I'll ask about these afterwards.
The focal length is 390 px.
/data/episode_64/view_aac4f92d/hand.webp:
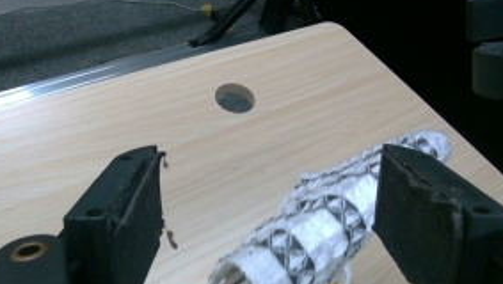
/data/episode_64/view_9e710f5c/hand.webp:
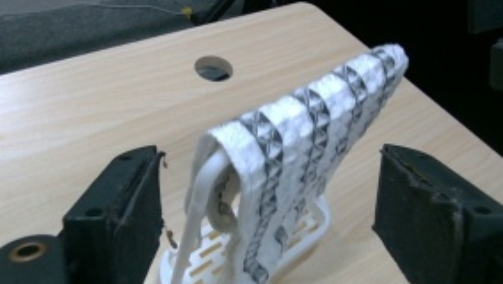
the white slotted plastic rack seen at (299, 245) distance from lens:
0.33 m
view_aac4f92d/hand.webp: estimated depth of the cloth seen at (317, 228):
0.16 m
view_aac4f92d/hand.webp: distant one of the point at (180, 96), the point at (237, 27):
The point at (237, 27)
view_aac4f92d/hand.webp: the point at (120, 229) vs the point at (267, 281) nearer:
The point at (120, 229)
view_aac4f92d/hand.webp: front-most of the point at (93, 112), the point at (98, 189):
The point at (98, 189)
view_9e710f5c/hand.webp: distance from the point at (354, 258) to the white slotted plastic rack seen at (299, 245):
0.07 m
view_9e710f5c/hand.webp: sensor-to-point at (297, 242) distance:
0.34 m
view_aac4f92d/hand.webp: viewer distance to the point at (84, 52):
1.29 m
